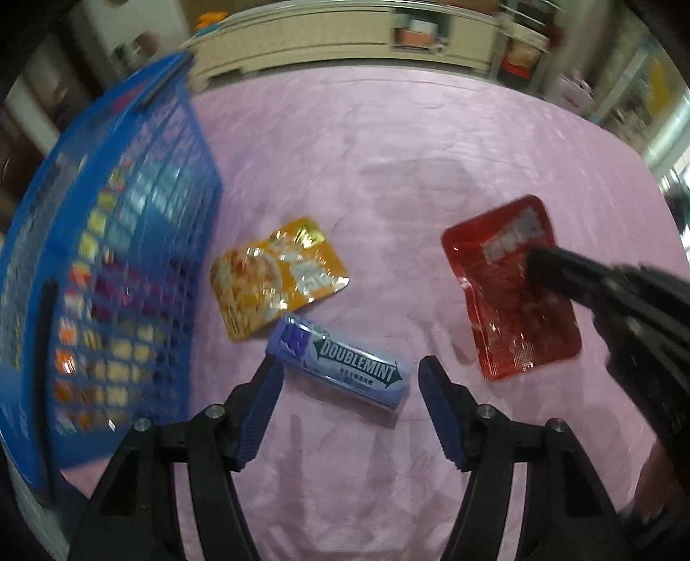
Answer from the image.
- What's the range from the camera to the surface at <214, 379>? [cm]
- roughly 15.7cm
- Measure the surface at <506, 304> to the surface at <554, 424>, straight line. [cm]
- roughly 7.6cm
- Tell me the distance between the camera and the surface at <244, 449>. [cm]
- roughly 6.6cm
- How much distance separates the camera from the surface at <506, 304>? [cm]
- roughly 12.5cm
- Compute the depth of the surface at <309, 273> in camera coordinates. [cm]
- roughly 17.8cm
- Which is further off, the surface at <554, 424> or the surface at <467, 234>?
- the surface at <467, 234>
- Depth to the surface at <231, 77>, please. [cm]
- roughly 32.4cm
